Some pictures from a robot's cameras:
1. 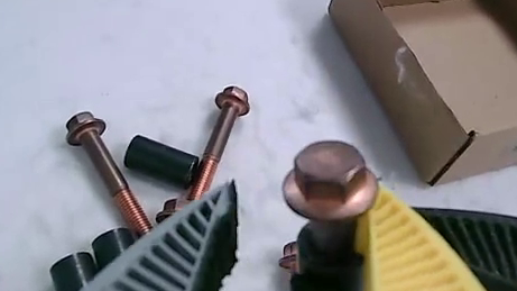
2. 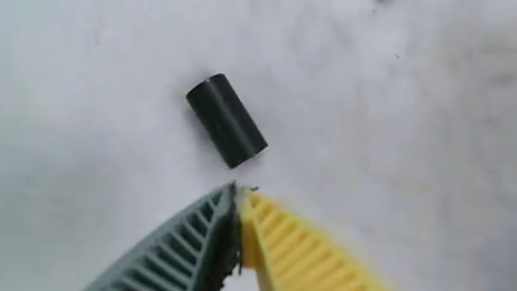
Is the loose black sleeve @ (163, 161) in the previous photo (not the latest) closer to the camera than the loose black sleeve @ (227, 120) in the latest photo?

no

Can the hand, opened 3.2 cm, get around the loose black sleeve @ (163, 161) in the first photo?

yes

